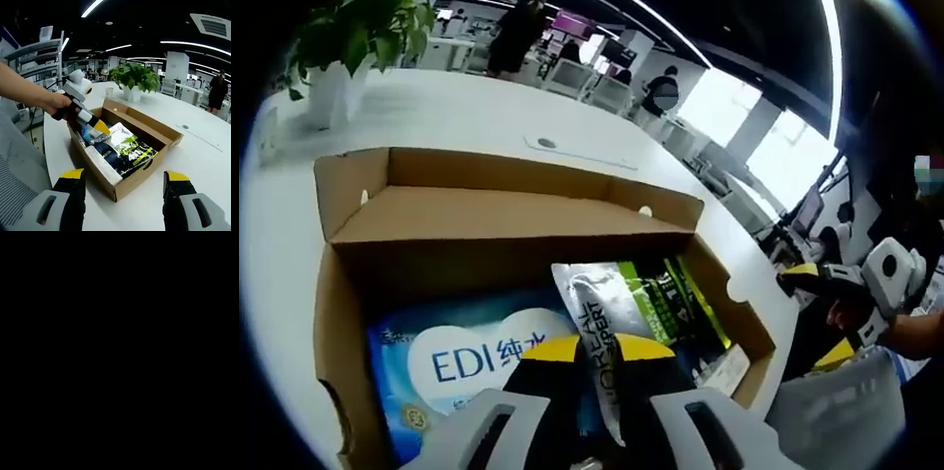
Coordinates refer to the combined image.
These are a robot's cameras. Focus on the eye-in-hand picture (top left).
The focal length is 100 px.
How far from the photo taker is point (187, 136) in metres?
0.367

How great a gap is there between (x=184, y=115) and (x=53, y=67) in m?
2.651

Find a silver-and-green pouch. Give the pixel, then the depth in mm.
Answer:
[131,147], 245 mm

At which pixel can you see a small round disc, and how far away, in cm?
[184, 127], 43.7 cm

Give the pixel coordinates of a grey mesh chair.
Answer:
(3, 159)

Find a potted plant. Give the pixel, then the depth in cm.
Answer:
(132,76), 64.4 cm

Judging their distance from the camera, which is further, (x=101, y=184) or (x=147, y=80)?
(x=147, y=80)

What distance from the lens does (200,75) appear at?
4.217 m

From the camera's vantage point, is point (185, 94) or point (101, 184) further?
point (185, 94)

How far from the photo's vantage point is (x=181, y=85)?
258.7 cm

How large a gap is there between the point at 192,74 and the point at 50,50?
7010mm

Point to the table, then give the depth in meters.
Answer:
[205, 159], 0.235 meters

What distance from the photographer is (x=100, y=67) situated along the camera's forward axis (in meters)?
6.057

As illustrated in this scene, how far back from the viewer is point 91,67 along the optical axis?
594.7 centimetres

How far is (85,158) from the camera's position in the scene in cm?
25.2

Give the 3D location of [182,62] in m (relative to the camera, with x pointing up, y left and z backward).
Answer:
(2.852, -3.363, -3.940)

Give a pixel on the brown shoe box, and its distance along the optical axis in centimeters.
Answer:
(134,183), 16.3 centimeters

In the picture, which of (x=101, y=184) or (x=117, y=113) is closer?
(x=101, y=184)

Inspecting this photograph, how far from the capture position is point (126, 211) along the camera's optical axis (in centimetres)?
13.9

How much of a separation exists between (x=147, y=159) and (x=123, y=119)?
5.73 inches

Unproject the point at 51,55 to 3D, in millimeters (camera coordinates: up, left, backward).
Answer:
(2031, 2185, -2483)

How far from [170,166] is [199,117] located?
574 millimetres

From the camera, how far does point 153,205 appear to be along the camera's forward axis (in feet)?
0.472
